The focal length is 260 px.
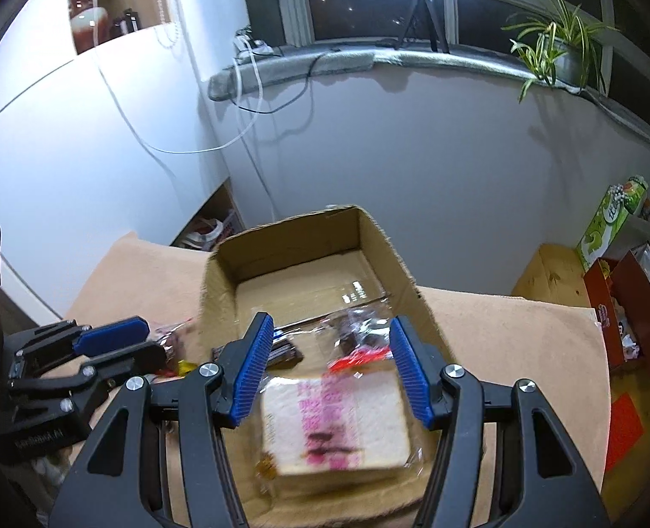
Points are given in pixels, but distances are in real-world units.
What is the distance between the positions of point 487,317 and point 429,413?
21.4 cm

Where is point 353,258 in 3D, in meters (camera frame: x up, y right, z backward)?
(0.007, 0.032, -0.298)

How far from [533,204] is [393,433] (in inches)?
25.50

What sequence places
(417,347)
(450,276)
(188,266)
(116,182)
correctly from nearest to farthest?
(417,347) < (188,266) < (116,182) < (450,276)

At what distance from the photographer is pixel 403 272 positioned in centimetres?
20.9

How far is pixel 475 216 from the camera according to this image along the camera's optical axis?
58.9 cm

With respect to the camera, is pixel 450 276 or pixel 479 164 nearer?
pixel 479 164

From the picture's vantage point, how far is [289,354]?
223mm

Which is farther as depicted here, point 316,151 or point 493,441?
point 316,151

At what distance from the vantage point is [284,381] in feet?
0.591

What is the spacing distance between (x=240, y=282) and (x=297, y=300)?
7.6 centimetres

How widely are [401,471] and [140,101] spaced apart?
0.716 meters

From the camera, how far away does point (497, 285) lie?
0.743 metres

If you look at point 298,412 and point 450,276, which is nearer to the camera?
point 298,412

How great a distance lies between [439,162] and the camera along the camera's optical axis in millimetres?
522

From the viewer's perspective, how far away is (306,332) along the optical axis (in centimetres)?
24.7

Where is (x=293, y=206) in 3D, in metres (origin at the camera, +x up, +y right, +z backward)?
(0.172, -0.094, -0.771)

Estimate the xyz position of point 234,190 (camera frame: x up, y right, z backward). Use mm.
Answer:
(235, -295, -794)

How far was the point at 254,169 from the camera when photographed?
2.313 ft

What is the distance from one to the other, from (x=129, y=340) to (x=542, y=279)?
82.5 centimetres

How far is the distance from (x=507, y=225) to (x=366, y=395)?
64.2 centimetres

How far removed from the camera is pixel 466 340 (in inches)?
8.63

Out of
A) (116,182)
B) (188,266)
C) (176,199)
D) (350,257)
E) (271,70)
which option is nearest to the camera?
(350,257)
